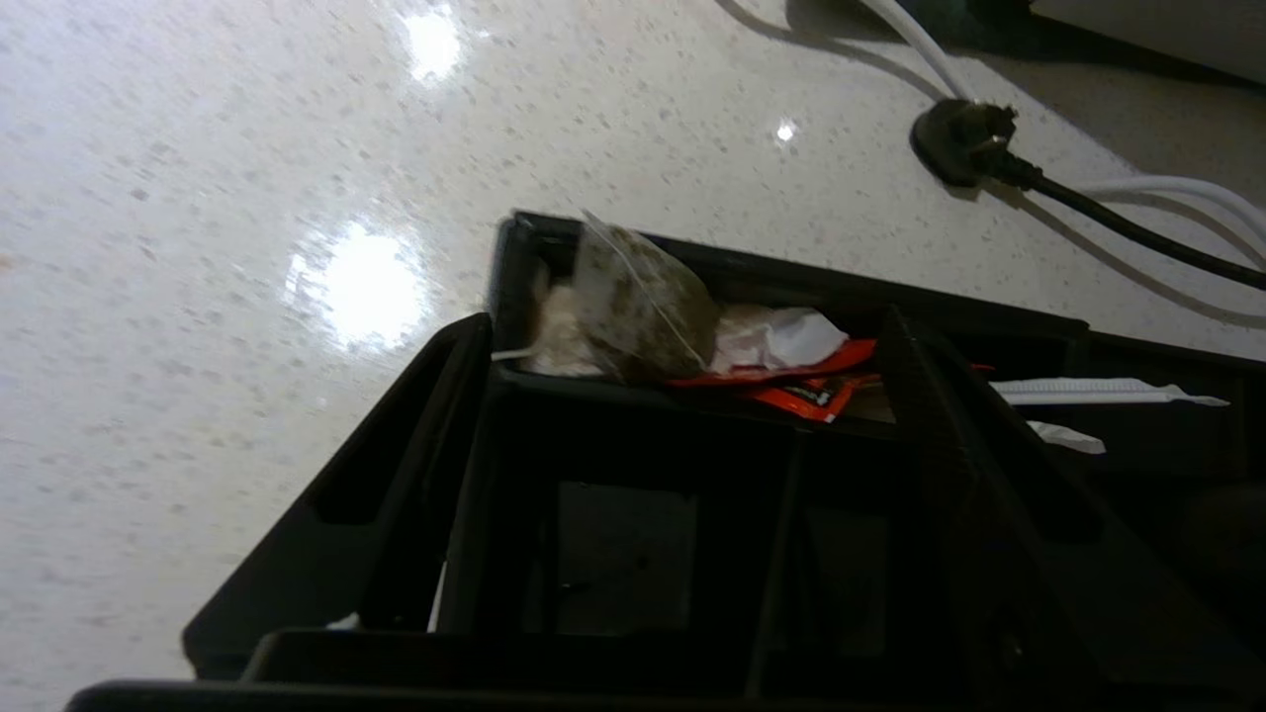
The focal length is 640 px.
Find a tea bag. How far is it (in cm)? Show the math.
Position in the image: (648, 310)
Edge pixels: (575, 289), (717, 316)
Apparent size = √((717 - 575)² + (316 - 289)²) = 145 px
Real size ≈ 3.5 cm
Distance = focal length · real size / apparent size = 640 · 3.5 / 145 = 15.4 cm
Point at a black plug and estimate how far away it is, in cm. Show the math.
Position in the image: (964, 130)
Edge pixels: (911, 135), (1007, 150)
Apparent size = √((1007 - 911)² + (150 - 135)²) = 97 px
Real size ≈ 4.0 cm
Distance = focal length · real size / apparent size = 640 · 4.0 / 97 = 26.4 cm
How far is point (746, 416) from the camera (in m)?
0.154
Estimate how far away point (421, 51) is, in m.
0.250
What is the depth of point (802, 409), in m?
0.151
